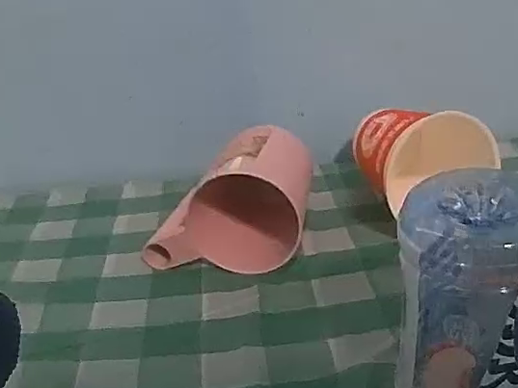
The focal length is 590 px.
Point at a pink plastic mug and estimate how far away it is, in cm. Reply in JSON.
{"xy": [248, 210], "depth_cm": 41.8}
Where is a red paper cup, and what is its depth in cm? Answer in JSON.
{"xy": [422, 152], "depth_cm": 39.8}
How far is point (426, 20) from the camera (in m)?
0.494
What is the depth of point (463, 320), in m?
0.209
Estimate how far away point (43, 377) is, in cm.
28.8
